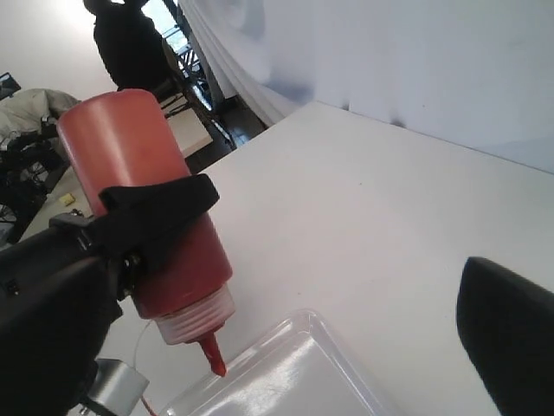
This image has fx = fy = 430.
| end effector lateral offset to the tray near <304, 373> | right 2.5 centimetres |
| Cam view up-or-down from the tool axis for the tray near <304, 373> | down |
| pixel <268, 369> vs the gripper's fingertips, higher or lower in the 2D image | lower |
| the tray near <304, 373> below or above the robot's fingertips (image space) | below |
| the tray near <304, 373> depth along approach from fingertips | 20.3 centimetres |
